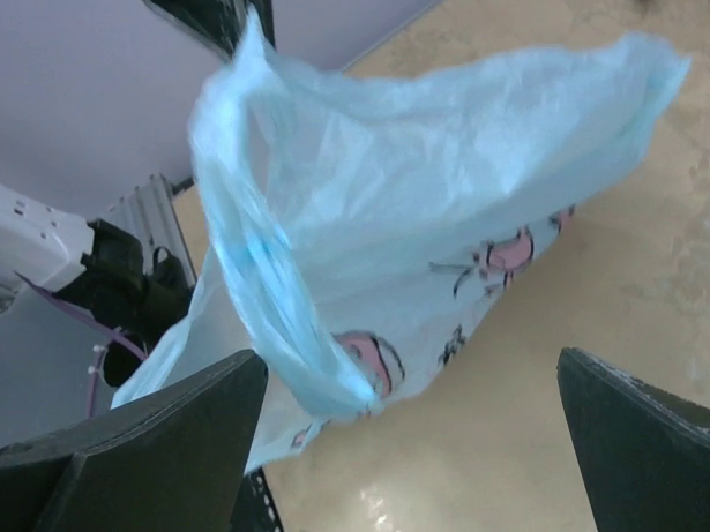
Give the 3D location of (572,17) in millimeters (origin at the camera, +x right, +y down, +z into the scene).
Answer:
(274, -314, 606)

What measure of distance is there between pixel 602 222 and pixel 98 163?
0.705m

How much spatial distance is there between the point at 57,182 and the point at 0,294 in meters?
0.202

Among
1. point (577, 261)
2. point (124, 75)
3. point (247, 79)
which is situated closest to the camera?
point (247, 79)

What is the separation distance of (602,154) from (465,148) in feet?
0.308

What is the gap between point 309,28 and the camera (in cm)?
77.4

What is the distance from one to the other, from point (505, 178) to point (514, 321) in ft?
0.797

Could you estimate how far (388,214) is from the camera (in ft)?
0.722

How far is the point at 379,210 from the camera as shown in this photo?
219 mm

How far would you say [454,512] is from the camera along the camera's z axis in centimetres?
38.6

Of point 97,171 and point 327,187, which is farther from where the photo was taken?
point 97,171

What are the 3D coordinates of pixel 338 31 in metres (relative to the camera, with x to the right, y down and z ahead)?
(-0.023, -0.365, 0.794)

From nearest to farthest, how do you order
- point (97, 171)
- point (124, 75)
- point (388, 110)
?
point (388, 110)
point (124, 75)
point (97, 171)

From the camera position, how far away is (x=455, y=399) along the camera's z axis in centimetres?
43.2

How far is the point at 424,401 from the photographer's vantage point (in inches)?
17.50

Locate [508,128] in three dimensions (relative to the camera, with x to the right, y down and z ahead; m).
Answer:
(0.076, -0.068, 0.242)

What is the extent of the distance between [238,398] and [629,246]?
0.409 m

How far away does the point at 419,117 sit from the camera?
9.44 inches

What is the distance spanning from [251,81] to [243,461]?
0.468ft

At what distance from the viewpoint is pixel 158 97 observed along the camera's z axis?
759 millimetres

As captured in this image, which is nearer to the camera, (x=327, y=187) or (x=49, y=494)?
(x=49, y=494)

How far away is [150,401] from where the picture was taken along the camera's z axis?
4.07 inches
